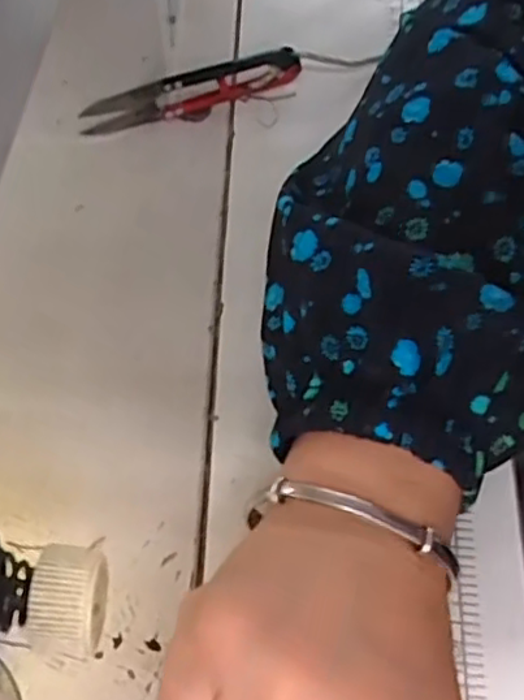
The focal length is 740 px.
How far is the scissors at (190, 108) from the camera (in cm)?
33.8
